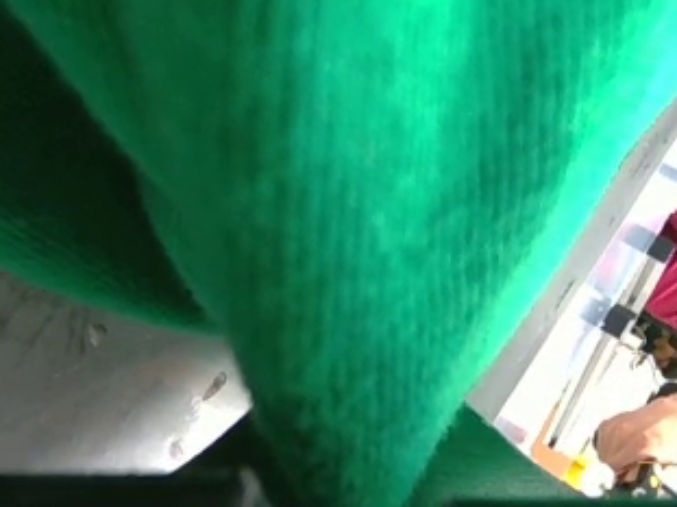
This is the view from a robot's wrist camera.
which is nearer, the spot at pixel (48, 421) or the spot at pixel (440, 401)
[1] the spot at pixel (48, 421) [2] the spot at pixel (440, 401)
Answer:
2
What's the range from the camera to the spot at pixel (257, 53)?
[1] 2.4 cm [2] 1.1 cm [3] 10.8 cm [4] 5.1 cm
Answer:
4
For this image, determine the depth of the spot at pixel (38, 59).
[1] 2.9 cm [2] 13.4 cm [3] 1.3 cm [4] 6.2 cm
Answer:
4
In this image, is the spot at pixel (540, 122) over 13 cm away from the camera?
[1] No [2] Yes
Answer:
1
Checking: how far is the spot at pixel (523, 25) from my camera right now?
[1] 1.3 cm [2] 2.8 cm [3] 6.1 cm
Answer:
3
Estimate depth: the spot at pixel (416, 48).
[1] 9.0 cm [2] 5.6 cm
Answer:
2
